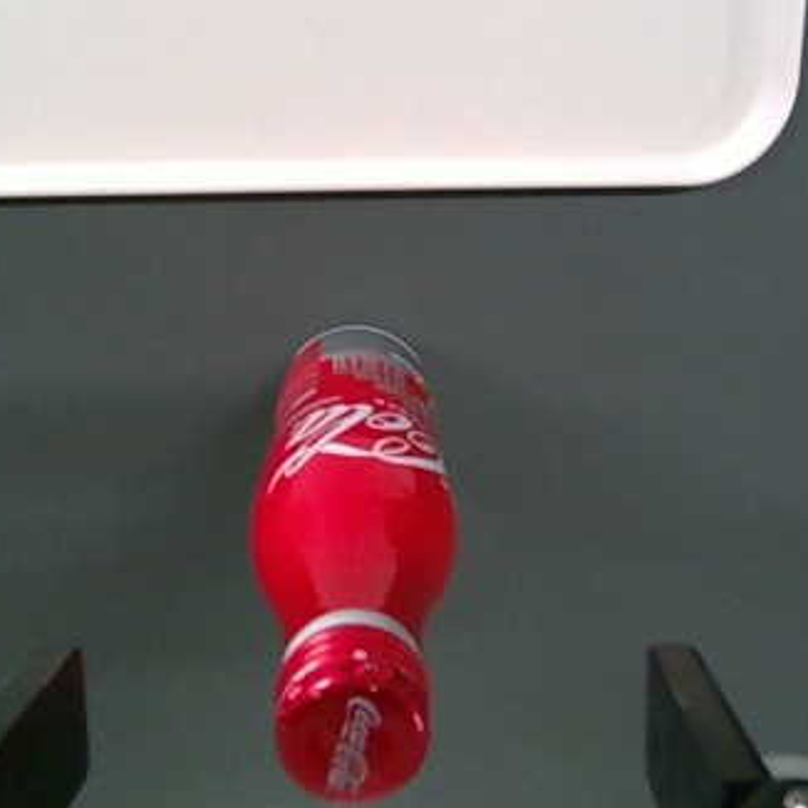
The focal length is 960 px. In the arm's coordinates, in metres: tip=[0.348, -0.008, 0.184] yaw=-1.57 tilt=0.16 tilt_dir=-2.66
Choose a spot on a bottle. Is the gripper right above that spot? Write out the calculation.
Bottle: at (350, 519)
Spot straight below the gripper: (352, 481)
Error right in the picture: about -0.001 m
Error up in the picture: about -0.005 m
Picture right, in the arm's axes = (cos(yaw), sin(yaw)) = (cos(-1.57), sin(-1.57)) = (0.001, -1.000)
Picture up, in the arm's axes = (-sin(yaw), cos(yaw)) = (1.000, 0.001)
Move = error right * picture right + error up * picture up = -0.001 * (0.001, -1.000) + (-0.005) * (1.000, 0.001) = (-0.005, 0.001) m
New position = tip + move = (0.348, -0.008) + (-0.005, 0.001) = (0.343, -0.007) m
Length of the move = sqrt((-0.005)^2 + 0.001^2) = 0.005 m
Lined up (within 0.02 m)? 0.005 < 0.02, so yes
